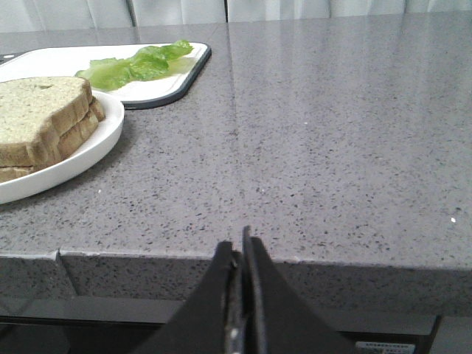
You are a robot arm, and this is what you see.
Query: For the fingertips, which is closer: the green lettuce or the plate at (18,188)? Use a full sentence.
Result: Between the green lettuce and the plate at (18,188), my fingertips are closest to the plate.
Query: I need to line up with the bread at (49,114). How far sideways? Use a full sentence.
Result: The off-center distance of the bread at (49,114) from the gripper centerline is 5.6 in to the left.
Query: The bread at (49,114): still ahead of the fingertips after they advance 3 in in the direction they face?
Result: yes
Query: up or down, gripper frame, gripper line to the bread at (49,114), how far
Use a full sentence.
Result: In the eye-in-hand camera, the up/down gap between the gripper's aim and the bread at (49,114) is 0.5 in up.
